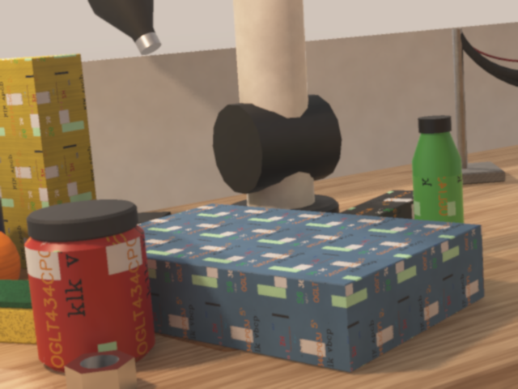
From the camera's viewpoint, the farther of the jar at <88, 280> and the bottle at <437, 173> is the bottle.
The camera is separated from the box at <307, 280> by 61.9 cm.
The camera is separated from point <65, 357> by 64.5 cm.
